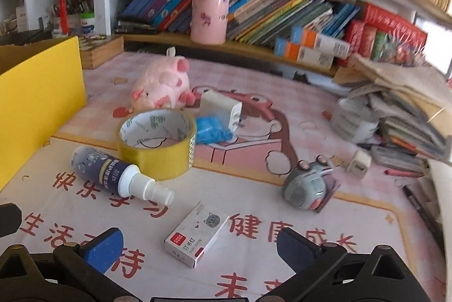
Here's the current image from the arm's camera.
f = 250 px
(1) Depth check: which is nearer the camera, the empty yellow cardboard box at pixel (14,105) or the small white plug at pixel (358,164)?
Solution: The empty yellow cardboard box.
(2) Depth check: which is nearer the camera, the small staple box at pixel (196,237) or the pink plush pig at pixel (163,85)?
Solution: The small staple box.
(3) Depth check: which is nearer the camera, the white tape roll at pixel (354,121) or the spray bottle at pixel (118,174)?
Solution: The spray bottle.
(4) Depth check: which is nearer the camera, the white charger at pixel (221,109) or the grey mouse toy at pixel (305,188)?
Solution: The grey mouse toy.
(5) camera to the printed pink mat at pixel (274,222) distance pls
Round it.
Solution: About 23 cm.
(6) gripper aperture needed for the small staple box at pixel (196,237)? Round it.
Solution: About 3 cm.
